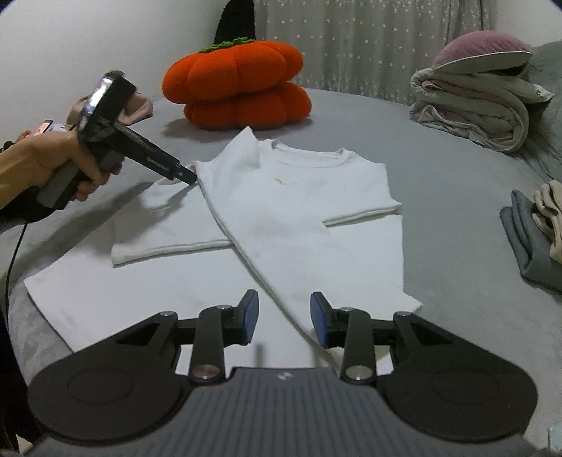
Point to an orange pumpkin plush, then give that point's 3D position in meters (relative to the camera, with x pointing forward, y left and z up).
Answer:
(239, 91), at (0.537, 0.104, 0.330)

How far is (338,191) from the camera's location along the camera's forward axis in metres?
0.35

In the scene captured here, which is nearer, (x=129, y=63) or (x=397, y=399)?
(x=397, y=399)

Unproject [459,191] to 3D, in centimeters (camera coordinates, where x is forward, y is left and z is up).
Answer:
(39.5, -32.7, 7.8)

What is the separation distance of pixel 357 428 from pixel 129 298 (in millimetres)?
223

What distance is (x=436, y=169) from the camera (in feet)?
1.53

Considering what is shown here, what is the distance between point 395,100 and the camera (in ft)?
6.60

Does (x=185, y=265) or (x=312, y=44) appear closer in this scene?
(x=185, y=265)

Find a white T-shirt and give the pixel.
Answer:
(299, 196)

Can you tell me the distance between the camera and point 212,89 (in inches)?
19.95

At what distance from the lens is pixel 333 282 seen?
227 mm

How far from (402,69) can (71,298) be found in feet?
8.50

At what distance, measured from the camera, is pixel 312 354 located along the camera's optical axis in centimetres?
17.1

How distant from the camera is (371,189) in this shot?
35.6 centimetres

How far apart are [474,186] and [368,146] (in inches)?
10.07

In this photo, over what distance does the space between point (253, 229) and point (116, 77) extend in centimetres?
23.7

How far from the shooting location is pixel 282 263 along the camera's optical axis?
9.61 inches

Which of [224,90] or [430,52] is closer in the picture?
[224,90]

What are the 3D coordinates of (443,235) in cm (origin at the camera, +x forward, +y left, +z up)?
(28.8, -20.5, -0.3)
